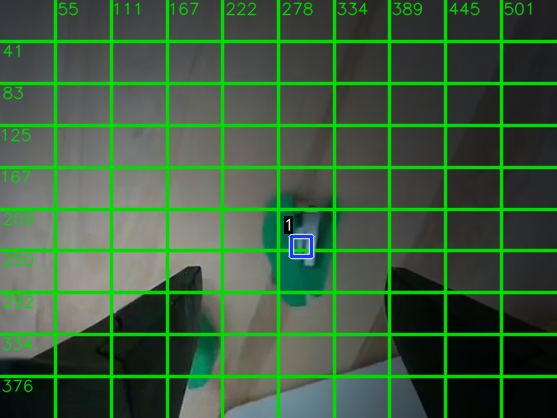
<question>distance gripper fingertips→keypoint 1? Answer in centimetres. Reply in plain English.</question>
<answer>2.6 centimetres from the fingertips.</answer>
